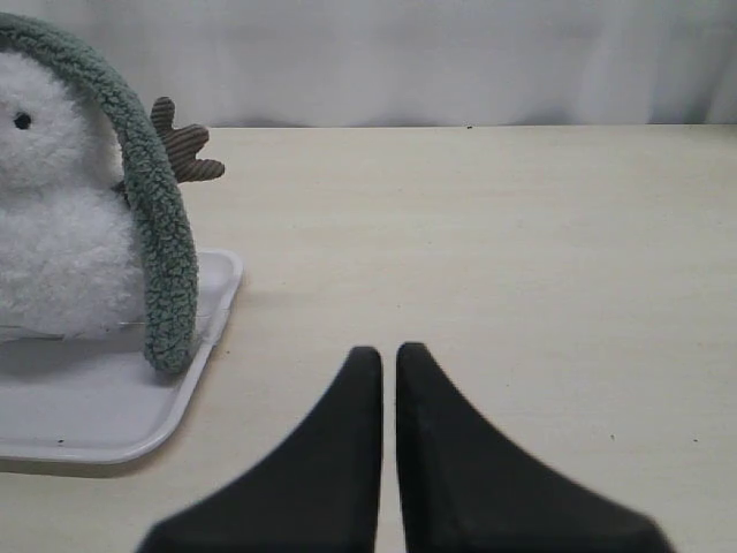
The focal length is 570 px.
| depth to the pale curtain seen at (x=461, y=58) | 67.9 centimeters |
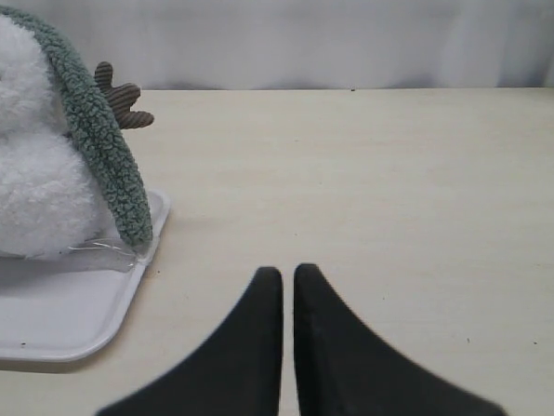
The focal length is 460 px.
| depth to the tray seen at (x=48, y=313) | 34.7 centimeters |
